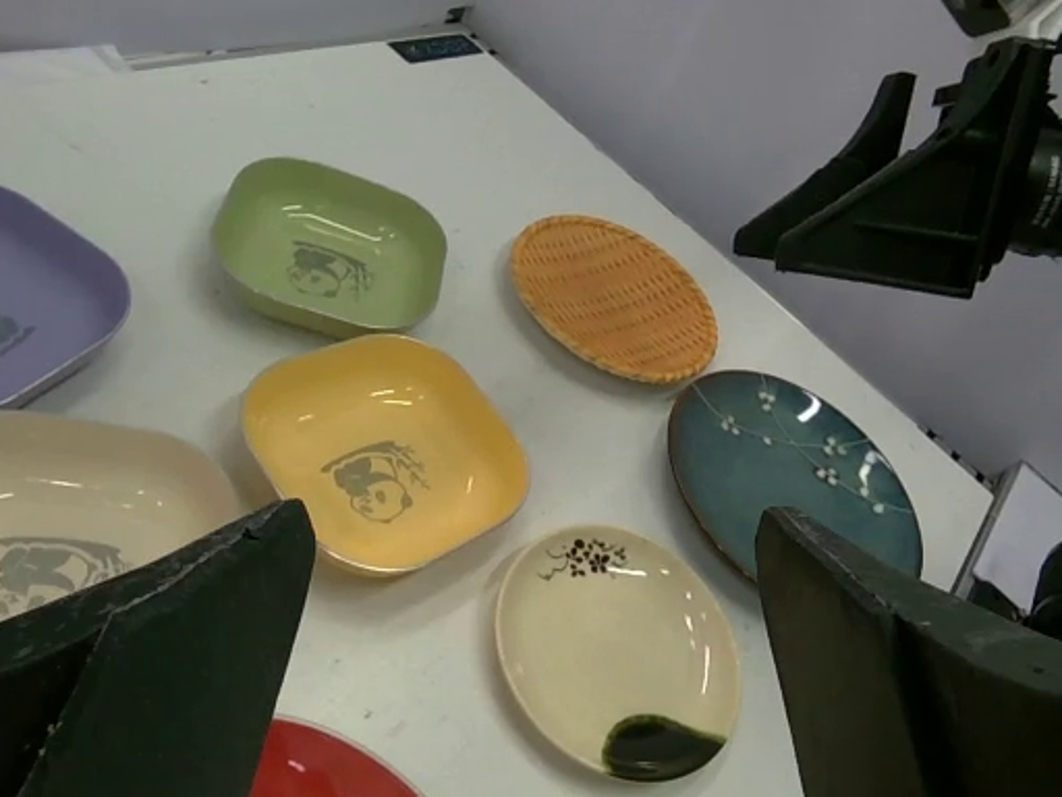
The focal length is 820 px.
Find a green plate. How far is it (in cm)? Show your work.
Location: (328, 252)
Opposite edges: (216, 218), (440, 282)
Apparent size = √((440 - 216)² + (282 - 218)²) = 233 px
Physical size ≈ 14.6 cm
Distance from the camera = focal length · physical size / apparent size = 820 · 14.6 / 233 = 51.4 cm
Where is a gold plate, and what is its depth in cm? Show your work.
Location: (604, 289)
Opposite edges: (522, 237), (708, 361)
Apparent size = √((708 - 522)² + (361 - 237)²) = 224 px
Physical size ≈ 17.5 cm
Distance from the camera = focal length · physical size / apparent size = 820 · 17.5 / 224 = 64.1 cm
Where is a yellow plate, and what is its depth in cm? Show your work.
Location: (370, 428)
Opposite edges: (319, 349), (452, 548)
Apparent size = √((452 - 319)² + (548 - 349)²) = 239 px
Physical size ≈ 13.8 cm
Distance from the camera = focal length · physical size / apparent size = 820 · 13.8 / 239 = 47.3 cm
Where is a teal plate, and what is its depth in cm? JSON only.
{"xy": [756, 443], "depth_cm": 62.1}
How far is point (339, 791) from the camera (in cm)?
34.5
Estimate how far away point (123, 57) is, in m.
0.636
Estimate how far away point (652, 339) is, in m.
0.637
